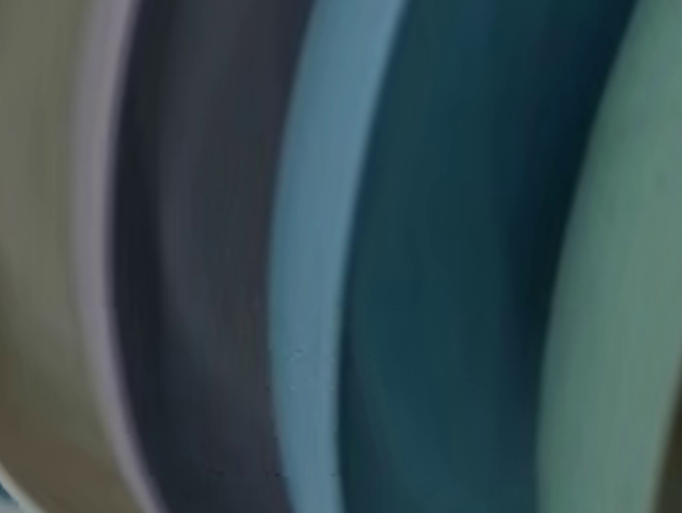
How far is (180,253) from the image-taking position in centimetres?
21.8

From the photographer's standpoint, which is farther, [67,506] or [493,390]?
[67,506]

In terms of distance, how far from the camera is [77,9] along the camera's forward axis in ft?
0.81

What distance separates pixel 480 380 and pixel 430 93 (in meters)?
0.04

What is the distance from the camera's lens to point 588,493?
0.604ft

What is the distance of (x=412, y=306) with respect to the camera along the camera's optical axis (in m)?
0.20

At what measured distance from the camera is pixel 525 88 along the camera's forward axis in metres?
0.20

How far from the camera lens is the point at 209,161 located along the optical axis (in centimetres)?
21.8

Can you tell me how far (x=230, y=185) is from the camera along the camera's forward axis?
0.722ft

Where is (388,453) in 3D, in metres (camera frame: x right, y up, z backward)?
(0.006, -0.025, -0.206)

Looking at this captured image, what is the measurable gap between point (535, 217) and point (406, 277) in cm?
2.1

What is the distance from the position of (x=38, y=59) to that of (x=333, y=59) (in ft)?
0.21

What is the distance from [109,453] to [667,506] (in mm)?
116

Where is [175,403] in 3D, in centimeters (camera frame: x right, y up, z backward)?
(-2.3, -2.1, -22.3)

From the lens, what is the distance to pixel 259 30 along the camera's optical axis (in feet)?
0.71

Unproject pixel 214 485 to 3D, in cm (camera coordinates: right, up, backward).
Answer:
(-1.8, -3.3, -22.9)

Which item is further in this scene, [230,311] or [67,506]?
[67,506]

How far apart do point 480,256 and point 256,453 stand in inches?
1.92

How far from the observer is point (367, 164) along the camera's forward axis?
0.629 ft

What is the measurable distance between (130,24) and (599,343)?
7.3 cm
